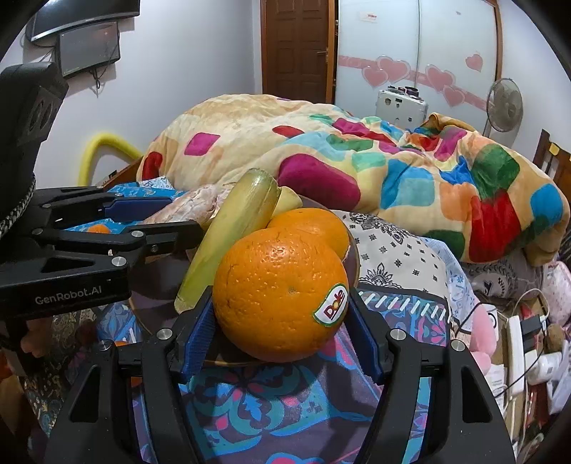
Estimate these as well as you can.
width of the orange at pixel <279, 296> in scene: 6.2 centimetres.
camera range to the orange at pixel <279, 296>: 8.5 centimetres.
